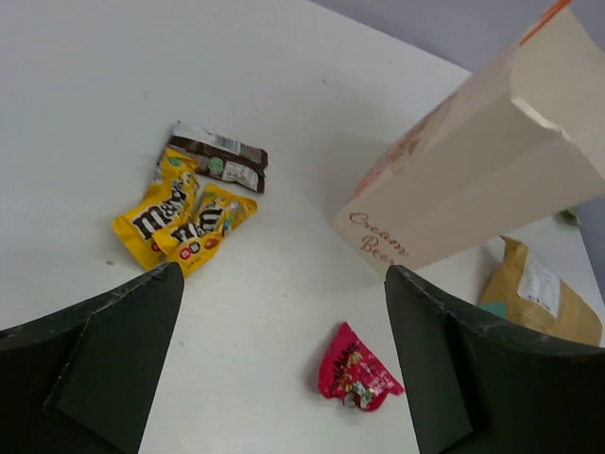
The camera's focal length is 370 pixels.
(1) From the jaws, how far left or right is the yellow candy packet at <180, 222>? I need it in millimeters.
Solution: Approximately 111 millimeters to the left.
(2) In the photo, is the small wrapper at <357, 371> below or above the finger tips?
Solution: The small wrapper at <357, 371> appears below the finger tips in the photo.
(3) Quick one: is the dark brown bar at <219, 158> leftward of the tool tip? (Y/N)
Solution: Y.
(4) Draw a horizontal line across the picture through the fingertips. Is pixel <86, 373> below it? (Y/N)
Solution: Y.
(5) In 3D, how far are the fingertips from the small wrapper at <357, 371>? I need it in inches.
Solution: About 11.9 inches.
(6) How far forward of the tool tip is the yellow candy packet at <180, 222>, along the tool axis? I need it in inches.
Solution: Around 6.3 inches forward.
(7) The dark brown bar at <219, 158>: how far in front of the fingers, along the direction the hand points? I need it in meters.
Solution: Around 0.252 meters to go.
